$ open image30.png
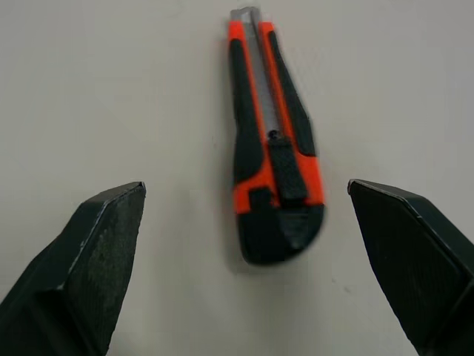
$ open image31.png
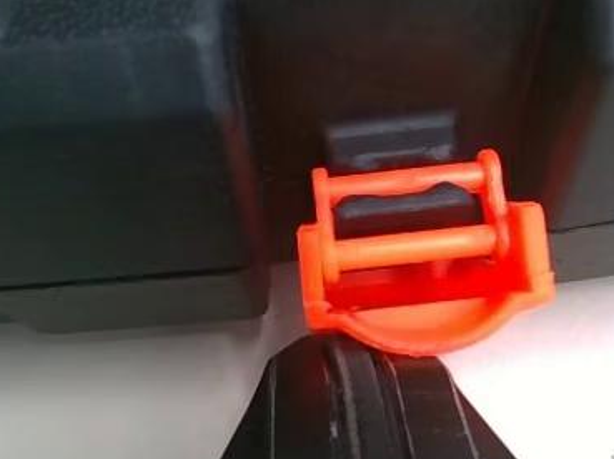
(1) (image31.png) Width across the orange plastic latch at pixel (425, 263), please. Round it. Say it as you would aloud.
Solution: Three centimetres.
